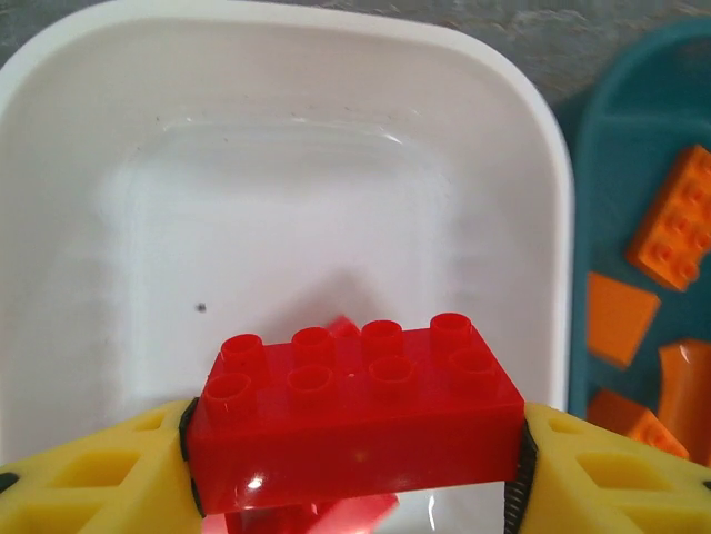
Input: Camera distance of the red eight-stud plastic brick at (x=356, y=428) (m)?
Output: 0.074 m
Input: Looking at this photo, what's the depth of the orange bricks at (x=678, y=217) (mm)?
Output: 206 mm
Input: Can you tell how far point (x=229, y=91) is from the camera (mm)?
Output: 153 mm
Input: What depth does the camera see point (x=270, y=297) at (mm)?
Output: 181 mm
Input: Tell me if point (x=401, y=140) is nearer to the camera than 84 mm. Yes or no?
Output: no
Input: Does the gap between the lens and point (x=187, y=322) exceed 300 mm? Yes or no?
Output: no
